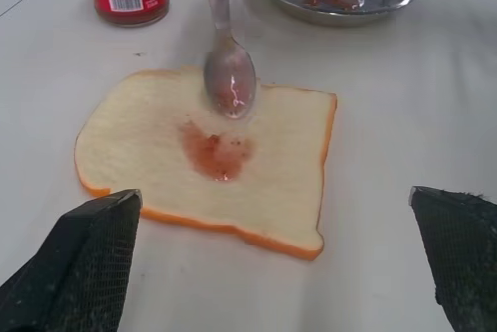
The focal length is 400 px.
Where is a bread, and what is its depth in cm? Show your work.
Pixel: (246, 178)
Endpoints: (80, 133), (324, 177)
Span in pixels = sqrt((324 - 80)^2 + (177 - 133)^2) = 248 px
Real span ≈ 14.3 cm
Distance from the camera = focal length * real span / span in pixels = 400 * 14.3 / 248 = 23.1 cm
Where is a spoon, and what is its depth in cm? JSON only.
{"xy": [230, 73], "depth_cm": 22.8}
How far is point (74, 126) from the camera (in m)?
0.241
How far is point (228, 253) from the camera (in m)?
0.191
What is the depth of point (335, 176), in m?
0.225
